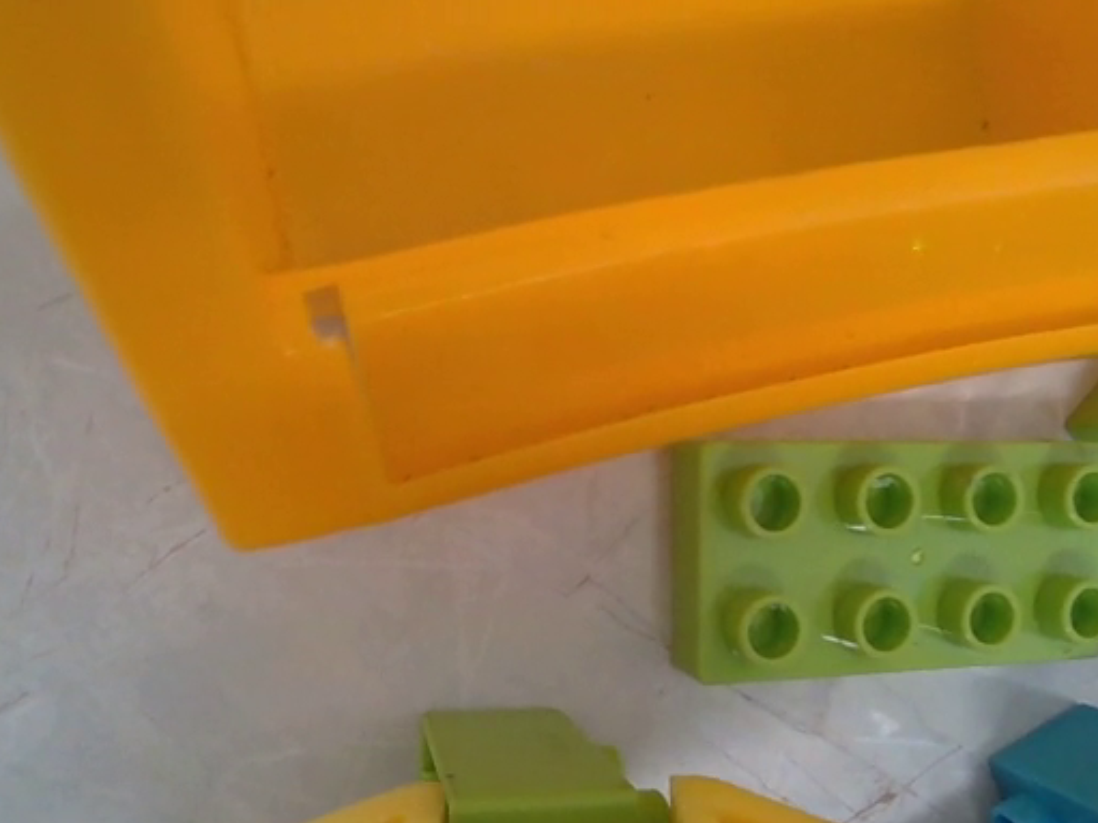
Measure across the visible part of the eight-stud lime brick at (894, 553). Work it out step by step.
Physical span ≈ 3.1 cm
Opposite edges: (890, 443), (900, 670)
Span in the image = √((900 - 890)² + (670 - 443)²) = 227 px
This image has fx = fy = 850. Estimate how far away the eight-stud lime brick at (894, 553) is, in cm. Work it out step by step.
Distance from the camera = focal length × physical span / span in the image = 850 × 3.1 / 227 = 11.6 cm
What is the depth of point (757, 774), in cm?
12.1
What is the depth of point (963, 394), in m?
0.126
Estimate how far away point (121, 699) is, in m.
0.102
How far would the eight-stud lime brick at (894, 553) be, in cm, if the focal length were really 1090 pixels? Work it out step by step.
Distance from the camera = focal length × physical span / span in the image = 1090 × 3.1 / 227 = 14.9 cm
